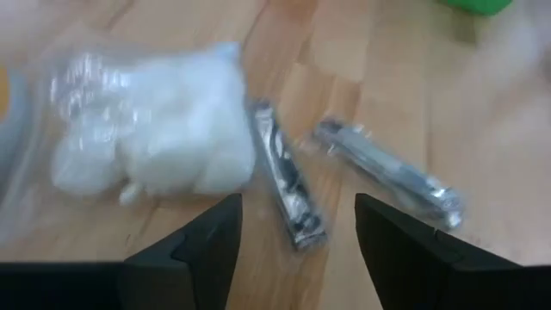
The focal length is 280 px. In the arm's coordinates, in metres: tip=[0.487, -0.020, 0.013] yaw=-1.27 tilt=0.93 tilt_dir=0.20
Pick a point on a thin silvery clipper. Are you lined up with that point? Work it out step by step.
Thin silvery clipper: at (305, 227)
Going straight down, the gripper lands at: (296, 218)
Offset right in the picture ≈ 0.004 m
Offset up in the picture ≈ -0.002 m
Picture right, in the arm's axes = (cos(yaw), sin(yaw)) = (cos(-1.27), sin(-1.27)) = (0.296, -0.955)
Picture up, in the arm's axes = (-sin(yaw), cos(yaw)) = (0.955, 0.296)
Move = offset right × picture right + offset up × picture up = 0.004 × (0.296, -0.955) + (-0.002) × (0.955, 0.296) = (-0.001, -0.004) m
Goal = tip + move = (0.487, -0.020) + (-0.001, -0.004) = (0.486, -0.024) m
Length of the move = √((-0.001)² + (-0.004)²) = 0.004 m
Lined up (within 0.02 m)? 0.004 < 0.02, so yes
